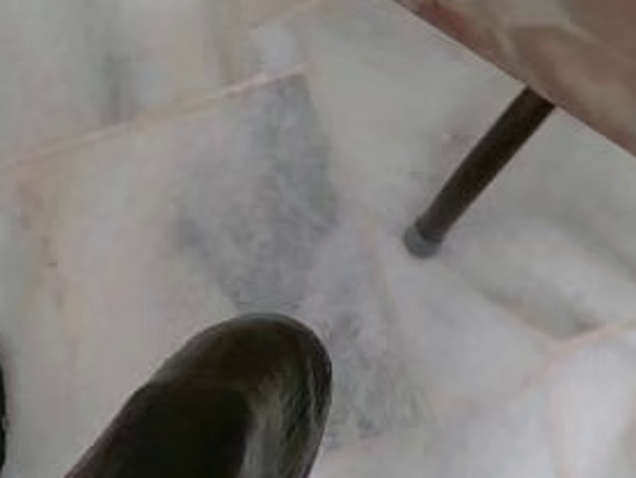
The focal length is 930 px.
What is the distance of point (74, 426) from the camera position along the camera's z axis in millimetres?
649

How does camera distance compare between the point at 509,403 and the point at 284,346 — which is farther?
the point at 509,403

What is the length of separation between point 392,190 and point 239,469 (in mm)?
598

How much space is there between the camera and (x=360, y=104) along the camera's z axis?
67.3cm

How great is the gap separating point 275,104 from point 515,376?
0.260 metres

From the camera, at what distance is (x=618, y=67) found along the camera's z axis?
35.4cm

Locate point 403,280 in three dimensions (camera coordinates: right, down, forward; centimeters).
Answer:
(6.2, 3.1, 65.2)

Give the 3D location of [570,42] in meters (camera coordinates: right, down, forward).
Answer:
(0.101, -0.078, 0.362)

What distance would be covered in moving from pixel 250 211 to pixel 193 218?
1.60 inches

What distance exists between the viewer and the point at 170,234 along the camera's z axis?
2.188 ft

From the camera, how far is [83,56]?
69.2cm

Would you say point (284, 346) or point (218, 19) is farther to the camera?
point (218, 19)

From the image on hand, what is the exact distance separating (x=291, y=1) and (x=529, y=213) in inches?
9.14

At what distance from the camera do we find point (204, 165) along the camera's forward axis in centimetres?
67.3

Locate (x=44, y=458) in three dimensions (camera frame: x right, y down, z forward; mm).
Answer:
(-187, 153, 647)

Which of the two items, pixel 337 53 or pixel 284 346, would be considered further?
pixel 337 53

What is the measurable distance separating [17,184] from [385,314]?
27.6 cm

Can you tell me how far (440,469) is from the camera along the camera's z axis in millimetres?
629

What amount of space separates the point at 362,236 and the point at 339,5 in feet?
0.561

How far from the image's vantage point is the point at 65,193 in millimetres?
677

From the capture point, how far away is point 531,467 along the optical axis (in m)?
0.626
